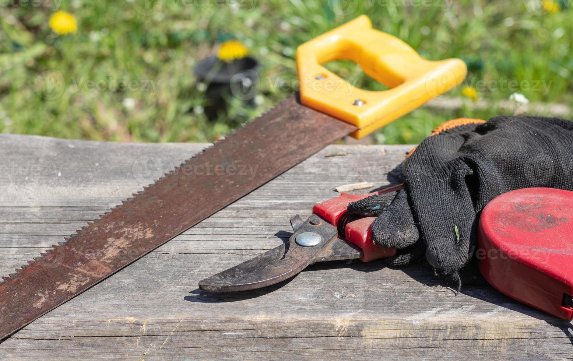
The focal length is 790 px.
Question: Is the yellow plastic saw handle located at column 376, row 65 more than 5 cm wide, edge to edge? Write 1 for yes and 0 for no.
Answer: 1

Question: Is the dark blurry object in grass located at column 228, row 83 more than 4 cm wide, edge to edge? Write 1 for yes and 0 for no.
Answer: 1

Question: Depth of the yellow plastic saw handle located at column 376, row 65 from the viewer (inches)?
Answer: Roughly 25.0 in.

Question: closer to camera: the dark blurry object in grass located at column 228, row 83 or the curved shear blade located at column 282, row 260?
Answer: Pretty sure it's the curved shear blade.

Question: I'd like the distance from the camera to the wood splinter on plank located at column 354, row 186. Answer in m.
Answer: It's 0.537 m away.

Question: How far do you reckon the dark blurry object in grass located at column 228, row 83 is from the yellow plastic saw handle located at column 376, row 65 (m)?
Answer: Approximately 0.376 m.

